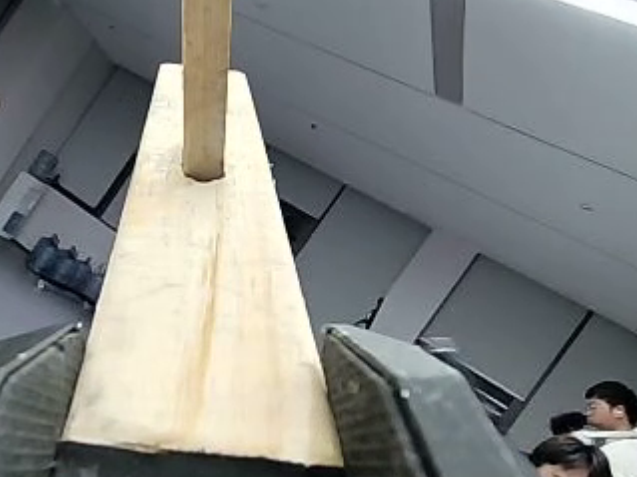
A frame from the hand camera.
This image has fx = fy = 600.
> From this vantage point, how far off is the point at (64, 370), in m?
Approximately 0.082 m.
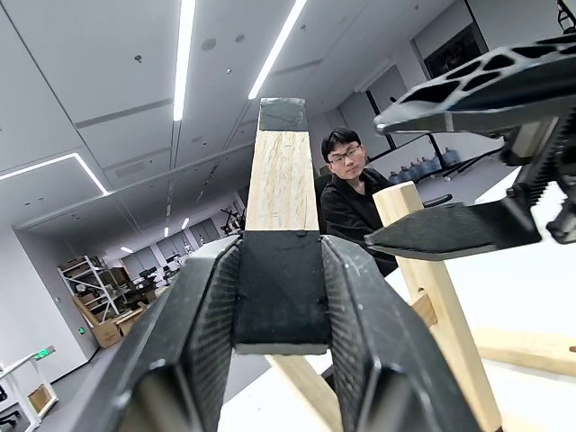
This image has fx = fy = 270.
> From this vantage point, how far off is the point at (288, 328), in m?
Approximately 0.077 m.
